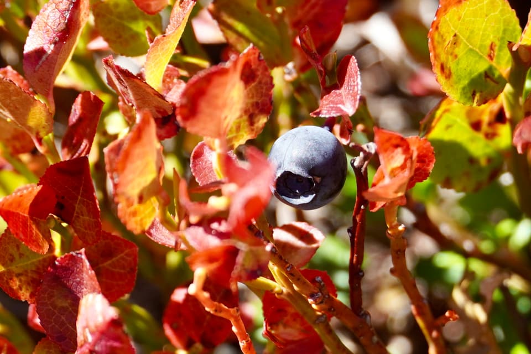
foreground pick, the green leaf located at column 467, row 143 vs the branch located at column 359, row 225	the branch
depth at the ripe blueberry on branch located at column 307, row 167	9 cm
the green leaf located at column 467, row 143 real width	1 cm
